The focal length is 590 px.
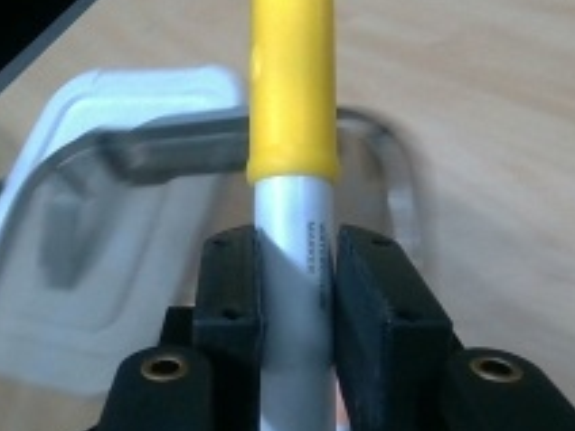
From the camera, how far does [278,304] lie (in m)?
0.097

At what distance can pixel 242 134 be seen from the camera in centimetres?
23.2

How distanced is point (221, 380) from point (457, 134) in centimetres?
30.5

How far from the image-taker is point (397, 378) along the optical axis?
0.076 metres

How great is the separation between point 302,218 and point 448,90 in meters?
0.297

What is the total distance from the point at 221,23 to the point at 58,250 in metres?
0.218

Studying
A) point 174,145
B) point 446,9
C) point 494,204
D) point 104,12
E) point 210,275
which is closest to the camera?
point 210,275

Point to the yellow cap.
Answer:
(294, 66)

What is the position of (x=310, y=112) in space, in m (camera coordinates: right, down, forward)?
(0.004, -0.019, 0.109)

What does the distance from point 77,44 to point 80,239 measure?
21.2 cm

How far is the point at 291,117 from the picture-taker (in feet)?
0.354

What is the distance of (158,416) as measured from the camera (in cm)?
6.2

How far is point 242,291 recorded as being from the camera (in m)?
0.083

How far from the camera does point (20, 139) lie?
18.25 inches

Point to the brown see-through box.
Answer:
[207,150]

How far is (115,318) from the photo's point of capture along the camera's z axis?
0.344 metres

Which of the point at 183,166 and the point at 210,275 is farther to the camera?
the point at 183,166

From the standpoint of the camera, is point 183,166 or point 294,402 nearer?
point 294,402

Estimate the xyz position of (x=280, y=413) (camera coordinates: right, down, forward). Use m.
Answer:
(-0.001, 0.031, 0.091)
